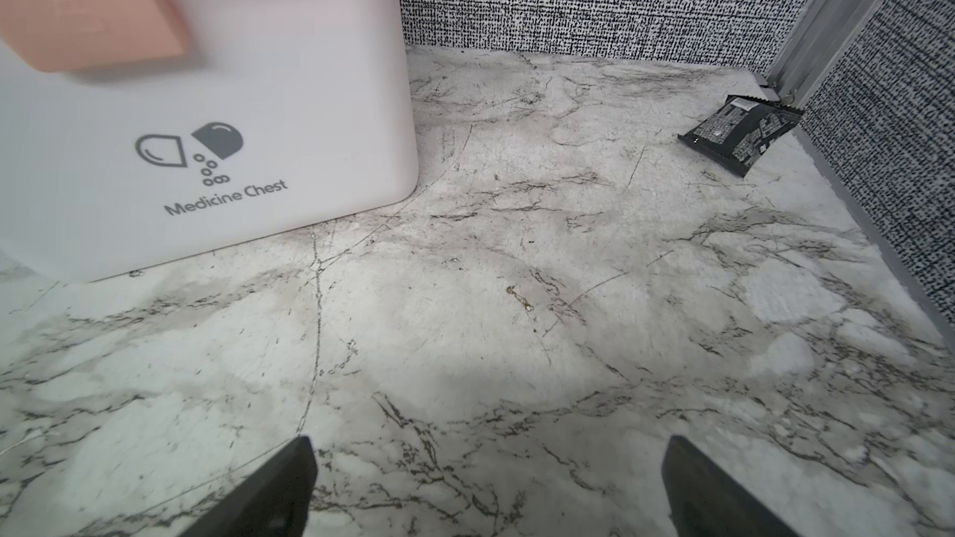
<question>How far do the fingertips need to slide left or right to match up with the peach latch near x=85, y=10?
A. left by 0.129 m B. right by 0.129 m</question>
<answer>A</answer>
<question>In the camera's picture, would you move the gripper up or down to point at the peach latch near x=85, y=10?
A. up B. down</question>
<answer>A</answer>
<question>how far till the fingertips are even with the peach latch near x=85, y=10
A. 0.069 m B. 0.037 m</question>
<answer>A</answer>
